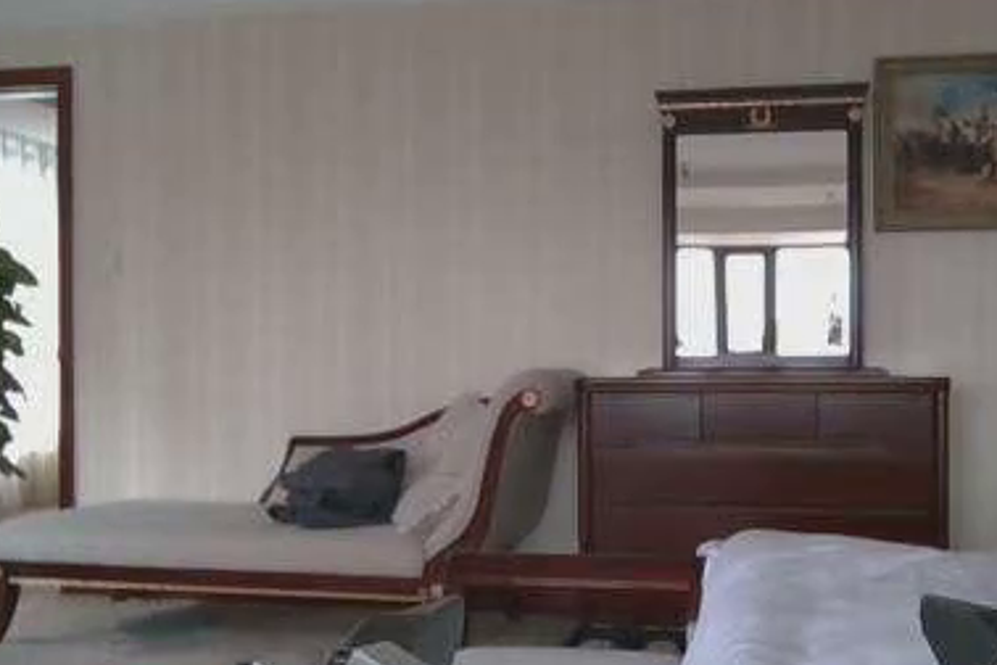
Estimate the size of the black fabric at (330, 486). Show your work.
True size ~ 39.9 cm
Opposite edges: (280, 486), (402, 486)
Size in pixels = 402 - 280 = 122 px
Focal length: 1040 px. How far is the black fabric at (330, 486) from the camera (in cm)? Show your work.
Distance = focal length * true size / size in pixels = 1040 * 39.9 / 122 = 340.1 cm
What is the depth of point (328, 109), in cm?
389.3
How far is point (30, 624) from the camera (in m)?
3.566
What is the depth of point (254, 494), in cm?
395.4
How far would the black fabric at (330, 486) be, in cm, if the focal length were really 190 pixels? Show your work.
Distance = focal length * true size / size in pixels = 190 * 39.9 / 122 = 62.1 cm
